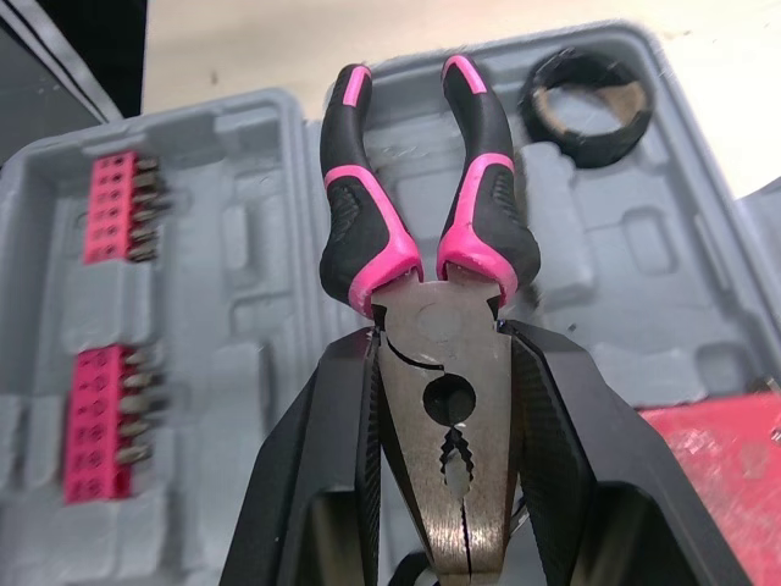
open gripper how much for the black tape roll?
Options: 0.8 in | 1.7 in
1.7 in
Camera-wise, the black tape roll or the pliers at pixel x=446, y=424, which is closer?
Options: the pliers | the black tape roll
the pliers
